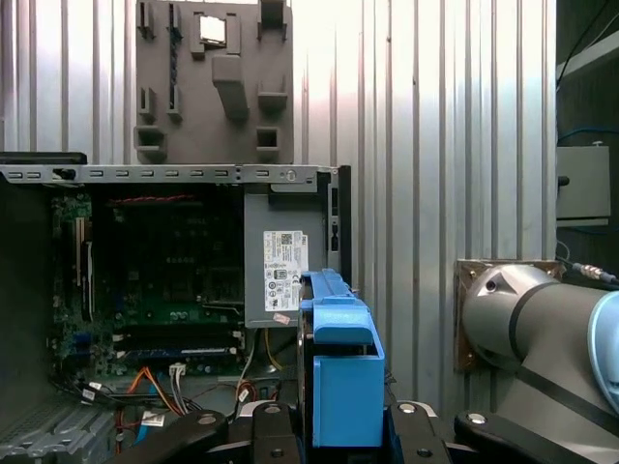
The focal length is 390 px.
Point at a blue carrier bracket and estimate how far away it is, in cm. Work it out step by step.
Location: (349, 381)
Edge pixels: (313, 361), (383, 355)
Span in the image = √((383 - 313)² + (361 - 355)²) = 70 px
Actual span ≈ 2.1 cm
Depth = focal length · actual span / span in the image = 390 · 2.1 / 70 = 11.7 cm
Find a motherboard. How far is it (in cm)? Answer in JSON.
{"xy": [149, 265], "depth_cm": 49.5}
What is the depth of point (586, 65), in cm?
118.1
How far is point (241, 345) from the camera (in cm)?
50.1
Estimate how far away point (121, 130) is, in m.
0.509
